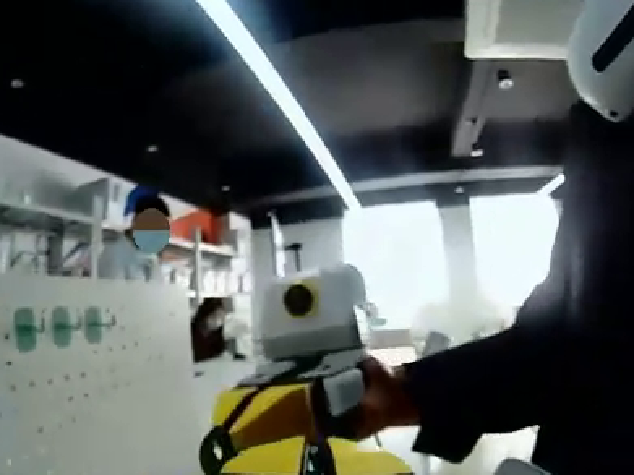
(1) I need to know: is the spot at (496,200) over 3 m from the camera?
Solution: yep
(2) Pick the farther one: the spot at (86,445) or the spot at (445,68).
Solution: spot at (445,68)
(3) the spot at (36,239) or the spot at (461,334) nearer to camera
Solution: spot at (36,239)
(4) Looking at this photo, what's the depth of the spot at (315,218)? (in meters) Leave out the unit.
Solution: 5.80
